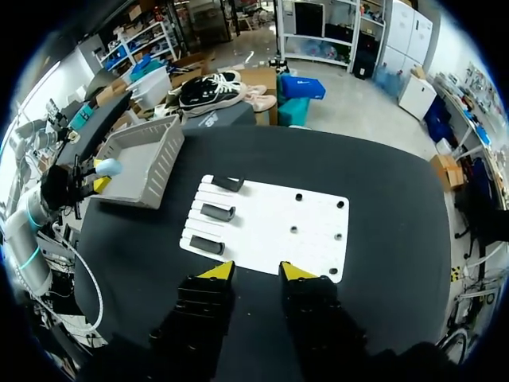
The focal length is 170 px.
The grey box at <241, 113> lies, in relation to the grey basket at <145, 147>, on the right side of it in the image.
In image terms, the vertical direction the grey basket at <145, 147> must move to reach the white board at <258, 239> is down.
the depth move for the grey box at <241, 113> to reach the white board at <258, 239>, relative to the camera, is closer
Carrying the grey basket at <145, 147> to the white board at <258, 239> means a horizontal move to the right in the frame.
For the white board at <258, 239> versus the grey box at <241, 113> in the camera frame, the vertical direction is down.
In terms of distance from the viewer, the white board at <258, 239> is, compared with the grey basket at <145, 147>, closer.
